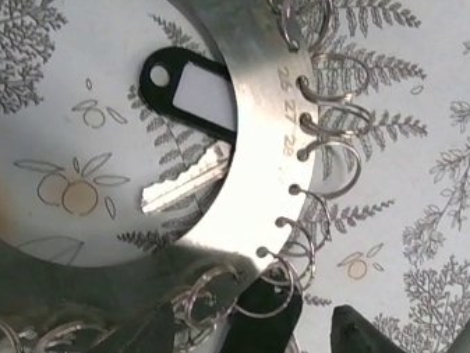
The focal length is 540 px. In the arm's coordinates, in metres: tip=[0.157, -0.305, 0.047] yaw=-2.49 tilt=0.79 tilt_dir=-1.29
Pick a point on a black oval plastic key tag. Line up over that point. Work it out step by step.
Black oval plastic key tag: pixel (253, 348)
Going straight down, the gripper lands at: (211, 288)
Gap right in the picture ≈ 0.014 m
Gap up in the picture ≈ -0.022 m
Picture right, in the arm's axes = (cos(yaw), sin(yaw)) = (cos(-2.49), sin(-2.49)) = (-0.795, -0.606)
Picture up, in the arm's axes = (-sin(yaw), cos(yaw)) = (0.606, -0.795)
Move = gap right * picture right + gap up * picture up = 0.014 * (-0.795, -0.606) + (-0.022) * (0.606, -0.795) = (-0.024, 0.009) m
New position = tip + move = (0.157, -0.305) + (-0.024, 0.009) = (0.133, -0.296) m
Length of the move = sqrt((-0.024)^2 + 0.009^2) = 0.026 m
Lined up to begin with (within 0.02 m)? 0.026 >= 0.02, so no
